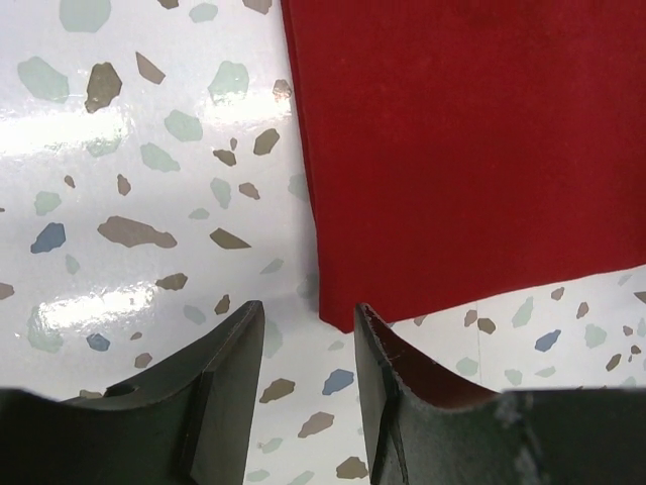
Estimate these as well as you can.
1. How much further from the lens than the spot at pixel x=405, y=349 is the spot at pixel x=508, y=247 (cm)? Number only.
12.0
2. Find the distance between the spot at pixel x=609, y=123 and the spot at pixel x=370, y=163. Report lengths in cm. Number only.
14.1
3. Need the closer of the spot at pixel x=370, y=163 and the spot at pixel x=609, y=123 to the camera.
spot at pixel x=370, y=163
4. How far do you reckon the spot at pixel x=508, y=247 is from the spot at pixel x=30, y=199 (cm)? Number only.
22.8
